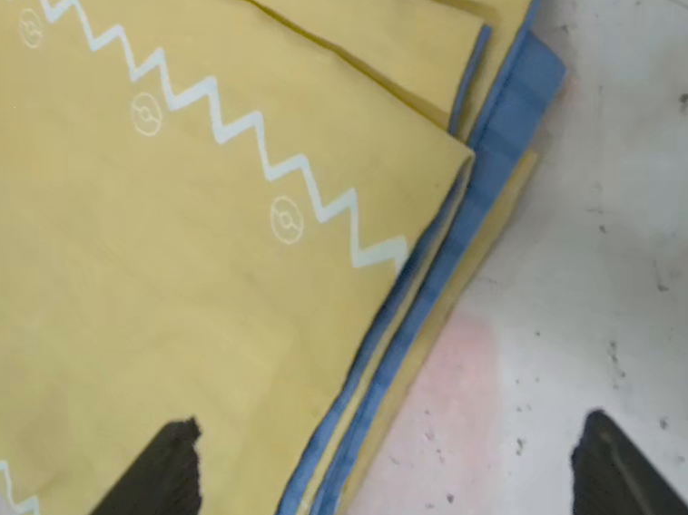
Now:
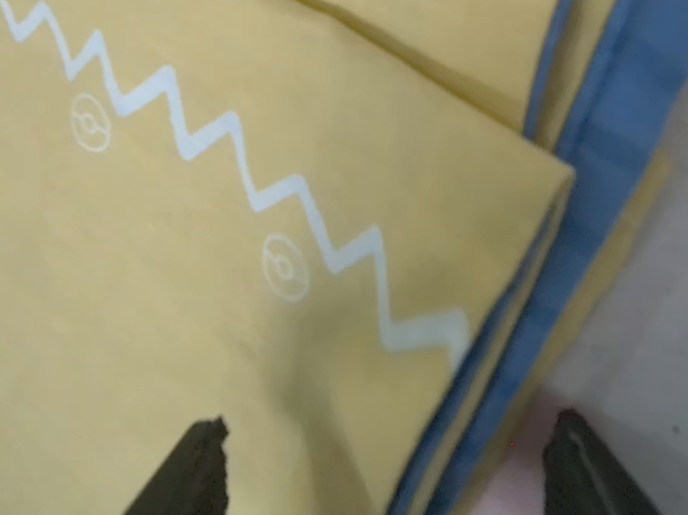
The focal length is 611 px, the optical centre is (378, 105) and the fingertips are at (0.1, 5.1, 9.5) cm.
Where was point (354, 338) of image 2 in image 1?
[332, 263]
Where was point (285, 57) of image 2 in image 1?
[298, 76]
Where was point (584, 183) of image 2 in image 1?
[482, 163]
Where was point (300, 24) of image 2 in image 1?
[312, 54]
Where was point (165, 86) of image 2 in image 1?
[208, 90]
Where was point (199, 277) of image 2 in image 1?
[221, 228]
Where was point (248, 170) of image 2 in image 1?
[265, 151]
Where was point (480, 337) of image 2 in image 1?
[413, 255]
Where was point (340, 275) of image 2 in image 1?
[325, 223]
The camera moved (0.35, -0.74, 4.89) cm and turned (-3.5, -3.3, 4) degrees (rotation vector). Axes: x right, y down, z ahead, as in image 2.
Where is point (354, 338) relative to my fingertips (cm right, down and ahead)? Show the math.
In image 1: (332, 263)
Lens distortion: small
Corrected for the turn = (332, 263) rotated by (3.5, 3.3, -4) degrees = (377, 225)
Shift in y = 225 − 338 = -113 px
Pixels from centre = 225 − 105 = 120 px
Depth = (focal length × move down − pixels from centre × move ahead) ÷ shift = (611 × (-0.74) − 120 × 4.89) ÷ (-113) = (-452.14 − 586.8) ÷ (-113) = -1038.94 ÷ (-113) = 9.2 cm
Right of the camera ≈ -0.4 cm
Down from the camera ≈ 3.3 cm
From the fingertips = (right, down, depth) − fingertips = (-0.4, 3.3, 9.2) − (0.1, 5.1, 9.5) = (-0.5, -1.8, -0.3) cm
Between the fingers? maybe
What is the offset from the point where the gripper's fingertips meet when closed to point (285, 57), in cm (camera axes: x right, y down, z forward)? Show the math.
In image 1: (298, 76)
Lens distortion: small
Corrected for the turn = (298, 76) rotated by (3.5, 3.3, -4) degrees = (330, 43)
Shift in x = 330 − 285 = 45 px
Pixels from centre = 330 − 378 = -48 px
Depth = (focal length × move right − pixels from centre × move ahead) ÷ shift = (611 × 0.35 − (-48) × 4.89) ÷ 45 = (213.85 − (-234.72)) ÷ 45 = 448.57 ÷ 45 = 10.0 cm
Right of the camera = (x − centre x) × depth ÷ focal length = (285 − 378) × 10.0 ÷ 611 = -1.5 cm
Down from the camera = (y − centre y) × depth ÷ focal length = (57 − 105) × 10.0 ÷ 611 = -0.8 cm
From the fingertips = (right, down, depth) − fingertips = (-1.5, -0.8, 10.0) − (0.1, 5.1, 9.5) = (-1.6, -5.9, 0.5) cm
Between the fingers? no
